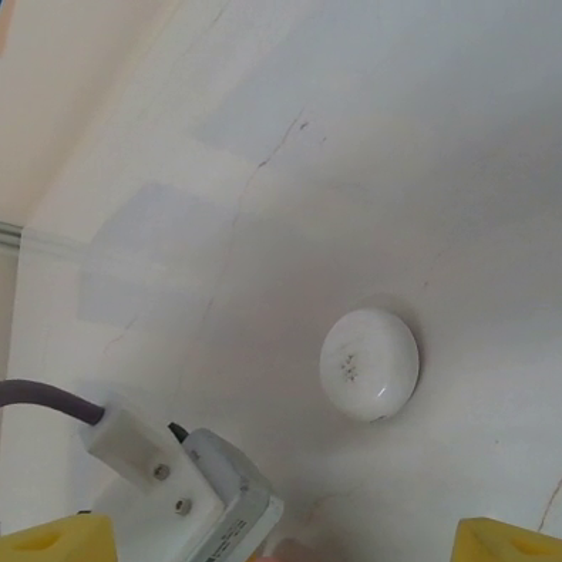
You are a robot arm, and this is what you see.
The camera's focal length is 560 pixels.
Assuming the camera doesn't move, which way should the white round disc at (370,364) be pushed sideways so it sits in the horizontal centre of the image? Left.
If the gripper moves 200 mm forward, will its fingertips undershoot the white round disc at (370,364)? Nope.
